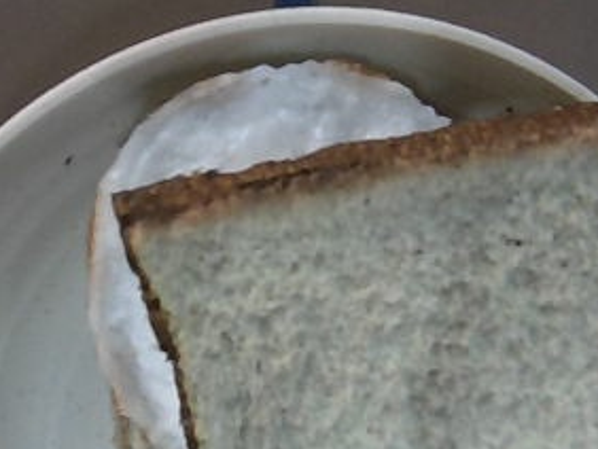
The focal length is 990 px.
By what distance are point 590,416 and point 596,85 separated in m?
0.080

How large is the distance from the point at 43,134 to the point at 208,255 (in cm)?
4.5

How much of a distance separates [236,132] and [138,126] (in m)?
0.019

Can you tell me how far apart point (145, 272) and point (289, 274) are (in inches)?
1.00

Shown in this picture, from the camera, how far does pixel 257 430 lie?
18.4 centimetres

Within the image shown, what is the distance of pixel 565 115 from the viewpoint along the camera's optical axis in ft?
0.589

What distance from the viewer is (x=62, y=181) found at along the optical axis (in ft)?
0.646

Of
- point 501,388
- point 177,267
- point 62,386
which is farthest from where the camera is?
point 62,386

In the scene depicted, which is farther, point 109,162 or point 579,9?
point 579,9

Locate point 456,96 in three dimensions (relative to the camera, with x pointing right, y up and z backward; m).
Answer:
(0.033, 0.027, -0.208)

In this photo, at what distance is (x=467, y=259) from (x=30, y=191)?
3.39 inches

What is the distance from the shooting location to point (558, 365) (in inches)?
7.53

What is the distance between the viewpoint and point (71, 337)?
8.34 inches

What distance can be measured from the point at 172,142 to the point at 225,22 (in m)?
0.025

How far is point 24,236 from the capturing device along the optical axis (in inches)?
7.87

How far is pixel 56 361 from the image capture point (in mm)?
212

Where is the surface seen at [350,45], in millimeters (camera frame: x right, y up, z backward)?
(10, 36, -199)

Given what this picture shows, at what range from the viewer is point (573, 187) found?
178 mm

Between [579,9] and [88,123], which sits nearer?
[88,123]

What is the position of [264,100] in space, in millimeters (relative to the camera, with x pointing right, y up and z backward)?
(-7, 24, -195)

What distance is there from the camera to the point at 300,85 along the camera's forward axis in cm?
19.6

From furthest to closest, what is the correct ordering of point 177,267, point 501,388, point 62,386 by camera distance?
point 62,386, point 501,388, point 177,267

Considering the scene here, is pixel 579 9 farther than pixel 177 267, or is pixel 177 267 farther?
pixel 579 9
